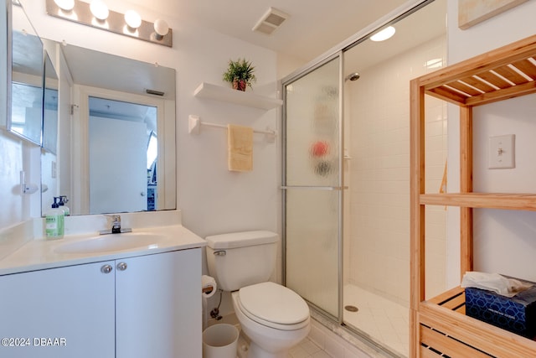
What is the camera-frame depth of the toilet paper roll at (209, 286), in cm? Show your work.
Opposite edges: (207, 275), (208, 298)
Real size across the line of sight ~ 13.4 cm
Apparent size = sqrt((208 - 207)**2 + (298 - 275)**2) = 23 px
Focal length ~ 250 px
Distance = focal length * real size / apparent size = 250 * 13.4 / 23 = 145.7 cm
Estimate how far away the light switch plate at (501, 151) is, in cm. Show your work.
Opposite edges: (501, 135), (501, 169)
Real size across the line of sight ~ 11.3 cm
Apparent size = 169 - 135 = 34 px
Distance = focal length * real size / apparent size = 250 * 11.3 / 34 = 83.1 cm
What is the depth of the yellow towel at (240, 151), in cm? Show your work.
Opposite edges: (240, 125), (240, 172)
Real size across the line of sight ~ 32.8 cm
Apparent size = 172 - 125 = 47 px
Distance = focal length * real size / apparent size = 250 * 32.8 / 47 = 174.5 cm
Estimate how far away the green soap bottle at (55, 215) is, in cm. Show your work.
Opposite edges: (54, 197), (54, 239)
Real size across the line of sight ~ 20.4 cm
Apparent size = 239 - 197 = 42 px
Distance = focal length * real size / apparent size = 250 * 20.4 / 42 = 121.4 cm
